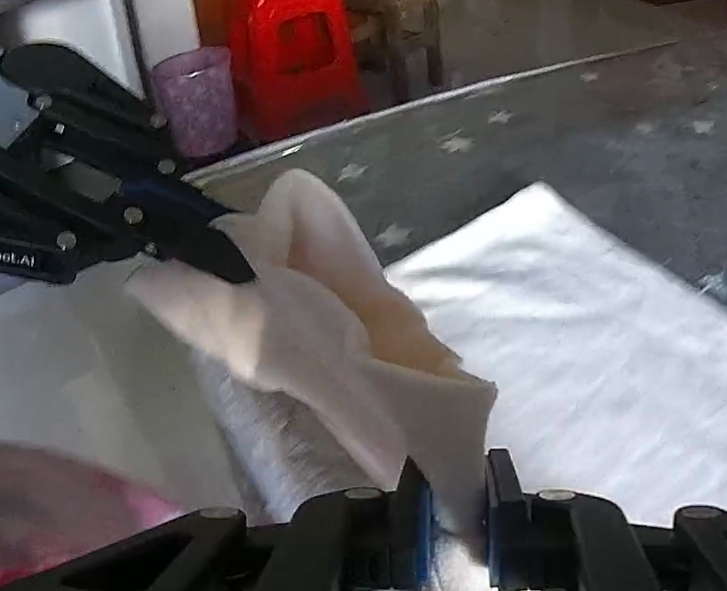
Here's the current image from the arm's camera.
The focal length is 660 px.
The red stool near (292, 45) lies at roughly 1.88m from the camera.
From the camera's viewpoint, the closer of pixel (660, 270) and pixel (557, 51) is pixel (660, 270).
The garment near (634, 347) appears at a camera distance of 0.32m.
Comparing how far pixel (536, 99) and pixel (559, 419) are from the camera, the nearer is pixel (559, 419).
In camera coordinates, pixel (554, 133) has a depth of 0.51m.
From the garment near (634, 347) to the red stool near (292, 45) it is 1.79m.
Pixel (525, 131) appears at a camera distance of 0.52m.
